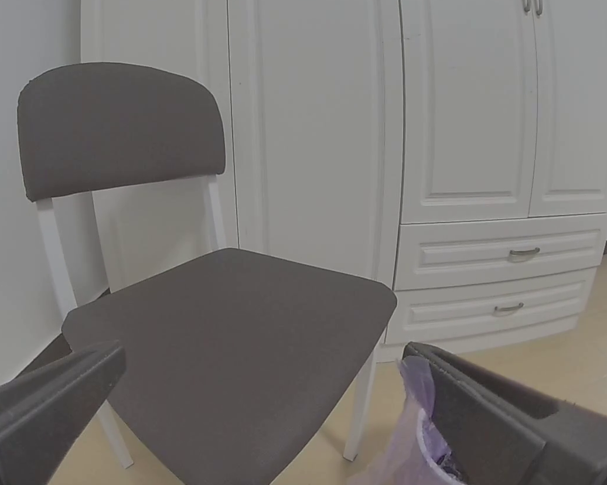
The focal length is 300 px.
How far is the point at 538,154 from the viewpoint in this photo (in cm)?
71.1

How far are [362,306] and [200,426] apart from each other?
263 mm

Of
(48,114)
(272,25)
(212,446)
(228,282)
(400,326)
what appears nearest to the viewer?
(212,446)

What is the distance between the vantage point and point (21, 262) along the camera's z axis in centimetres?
63.0

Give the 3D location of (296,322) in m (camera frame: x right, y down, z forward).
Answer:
(-0.007, 0.102, 0.388)

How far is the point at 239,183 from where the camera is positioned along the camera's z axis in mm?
693

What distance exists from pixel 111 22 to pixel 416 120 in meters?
0.78

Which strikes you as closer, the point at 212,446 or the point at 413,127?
the point at 212,446

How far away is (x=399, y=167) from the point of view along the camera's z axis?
70.1 cm

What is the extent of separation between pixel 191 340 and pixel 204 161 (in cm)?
35.1

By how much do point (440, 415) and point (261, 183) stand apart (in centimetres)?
66.1

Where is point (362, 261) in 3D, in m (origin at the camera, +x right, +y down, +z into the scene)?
(0.152, 0.049, 0.783)

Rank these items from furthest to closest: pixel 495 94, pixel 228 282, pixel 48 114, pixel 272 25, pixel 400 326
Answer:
pixel 400 326 > pixel 495 94 > pixel 272 25 > pixel 228 282 > pixel 48 114

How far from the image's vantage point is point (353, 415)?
0.57 meters

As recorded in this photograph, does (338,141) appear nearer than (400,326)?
Yes

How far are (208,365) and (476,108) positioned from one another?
0.78 meters

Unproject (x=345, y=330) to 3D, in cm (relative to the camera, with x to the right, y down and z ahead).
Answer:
(5.2, 10.8, 37.5)

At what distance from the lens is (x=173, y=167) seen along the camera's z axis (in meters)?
0.49

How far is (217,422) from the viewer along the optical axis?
0.24 metres

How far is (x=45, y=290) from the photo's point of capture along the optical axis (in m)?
0.73

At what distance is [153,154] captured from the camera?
0.46m

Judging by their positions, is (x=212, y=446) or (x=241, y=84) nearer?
(x=212, y=446)

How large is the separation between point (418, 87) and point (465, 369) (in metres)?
0.72
